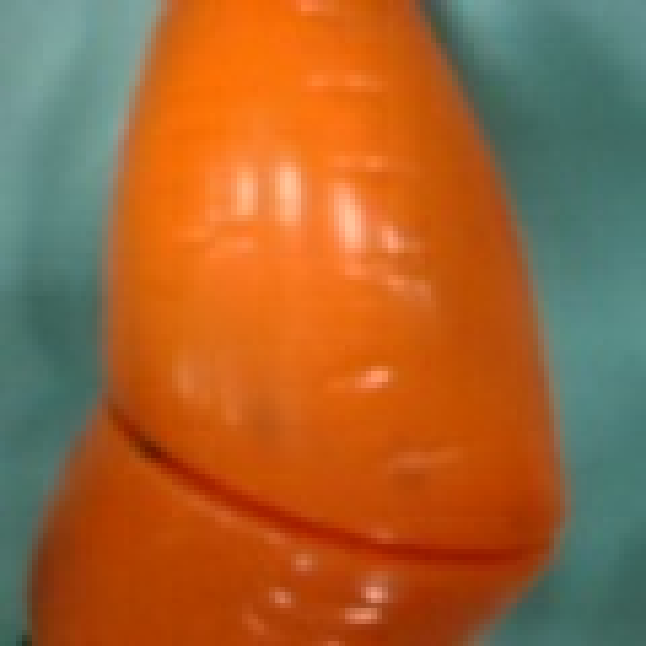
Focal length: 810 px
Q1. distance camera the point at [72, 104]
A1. 7.5 centimeters.

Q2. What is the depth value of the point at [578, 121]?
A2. 8.0 centimeters.

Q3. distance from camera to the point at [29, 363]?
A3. 8.3 centimeters.

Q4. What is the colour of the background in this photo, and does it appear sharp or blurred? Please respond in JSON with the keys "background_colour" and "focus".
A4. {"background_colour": "teal green", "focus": "blurred"}

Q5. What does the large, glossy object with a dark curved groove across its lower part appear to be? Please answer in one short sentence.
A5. It appears to be an orange carrot, possibly a toy or plastic one.

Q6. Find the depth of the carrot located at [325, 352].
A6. 4.9 centimeters.

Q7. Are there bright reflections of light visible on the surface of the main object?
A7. Yes, there are.

